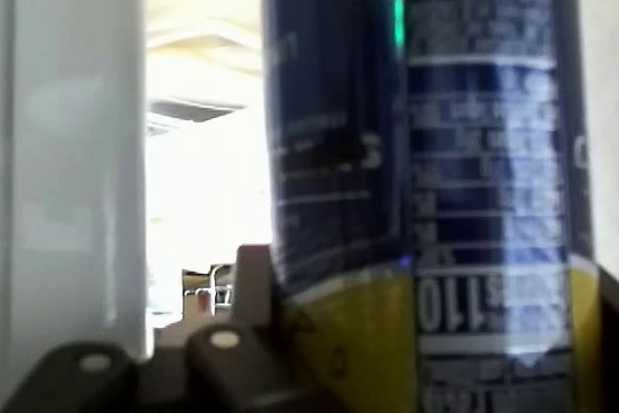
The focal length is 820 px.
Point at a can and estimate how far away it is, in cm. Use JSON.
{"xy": [429, 151], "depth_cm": 12.0}
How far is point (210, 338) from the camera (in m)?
0.12
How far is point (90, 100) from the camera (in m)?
0.15
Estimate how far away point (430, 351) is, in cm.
11.8
